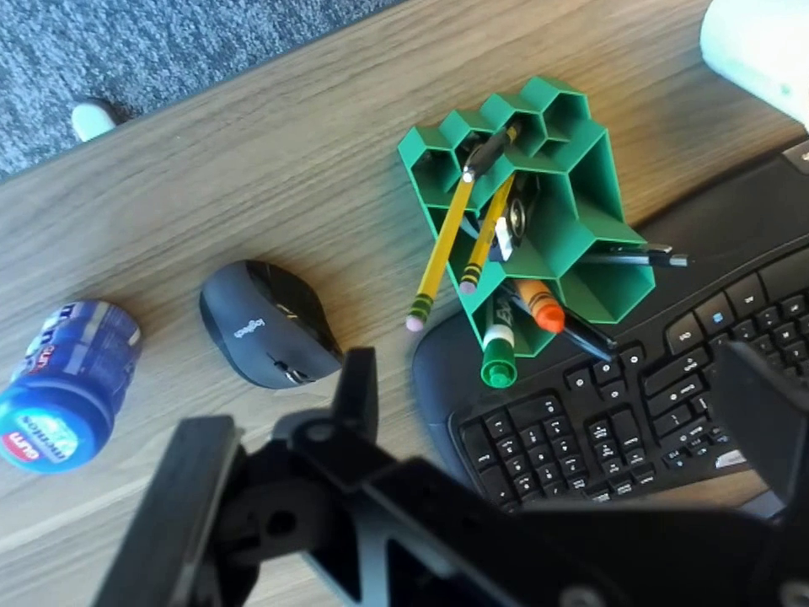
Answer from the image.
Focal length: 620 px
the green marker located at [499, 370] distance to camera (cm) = 31.9
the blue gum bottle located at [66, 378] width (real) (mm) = 56
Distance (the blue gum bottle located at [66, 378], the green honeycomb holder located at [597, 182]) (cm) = 30.4
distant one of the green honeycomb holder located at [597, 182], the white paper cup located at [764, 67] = green honeycomb holder
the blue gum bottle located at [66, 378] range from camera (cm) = 31.7
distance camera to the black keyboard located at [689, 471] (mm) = 486
